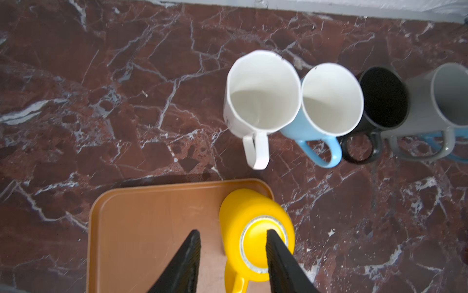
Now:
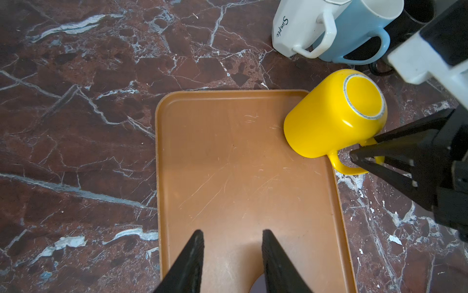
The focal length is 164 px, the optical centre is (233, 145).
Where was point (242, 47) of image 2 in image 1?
[194, 127]
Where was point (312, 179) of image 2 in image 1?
hidden
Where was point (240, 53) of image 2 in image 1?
[191, 135]
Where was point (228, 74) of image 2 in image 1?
[175, 159]
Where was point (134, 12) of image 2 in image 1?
[78, 95]
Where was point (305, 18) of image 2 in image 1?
[242, 130]
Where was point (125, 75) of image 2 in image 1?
[65, 167]
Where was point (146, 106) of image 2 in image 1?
[86, 200]
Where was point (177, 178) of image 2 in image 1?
[110, 278]
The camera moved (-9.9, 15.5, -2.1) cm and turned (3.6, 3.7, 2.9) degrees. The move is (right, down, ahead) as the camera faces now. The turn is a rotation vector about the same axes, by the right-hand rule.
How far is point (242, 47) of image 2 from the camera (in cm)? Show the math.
Match in image 1: (194, 127)
Lens distortion: small, but non-square pixels can throw off triangulation
Estimated depth ≈ 29.0 cm
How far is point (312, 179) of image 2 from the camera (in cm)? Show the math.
Match in image 1: hidden, so can't triangulate
Estimated depth ≈ 27.0 cm
